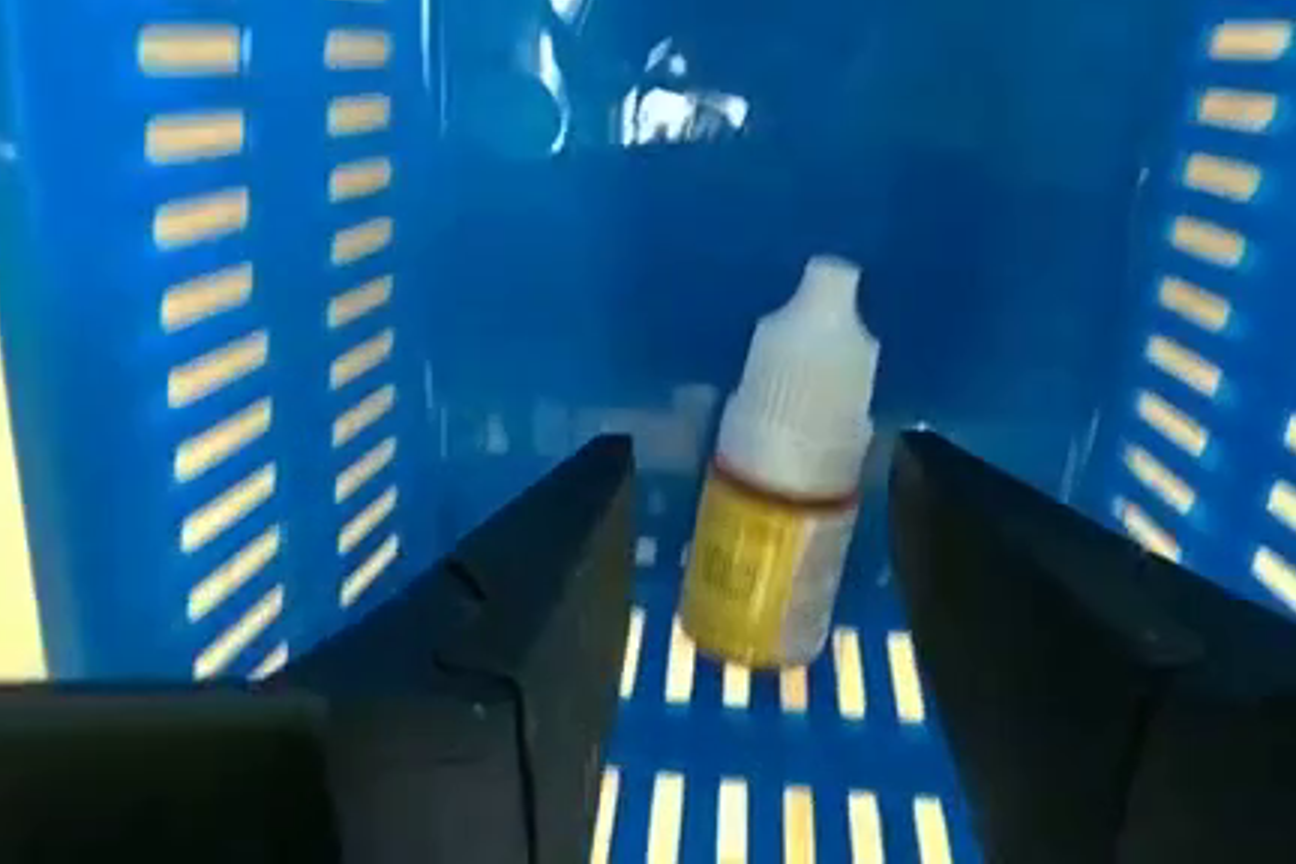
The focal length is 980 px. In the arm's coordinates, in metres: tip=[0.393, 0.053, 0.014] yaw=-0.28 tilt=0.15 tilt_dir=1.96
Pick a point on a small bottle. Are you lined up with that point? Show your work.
Small bottle: pixel (781, 490)
Where the gripper would land: (784, 473)
Error right in the image ≈ 0.001 m
Error up in the image ≈ -0.002 m
Image right, in the arm's axes = (cos(yaw), sin(yaw)) = (cos(-0.28), sin(-0.28)) = (0.961, -0.276)
Image up, in the arm's axes = (-sin(yaw), cos(yaw)) = (0.276, 0.961)
Move = error right * image right + error up * image up = 0.001 * (0.961, -0.276) + (-0.002) * (0.276, 0.961) = (0.000, -0.002) m
Goal = tip + move = (0.393, 0.053) + (0.000, -0.002) = (0.393, 0.051) m
Length of the move = sqrt(0.000^2 + (-0.002)^2) = 0.002 m
Lined up (within 0.02 m)? 0.002 < 0.02, so yes
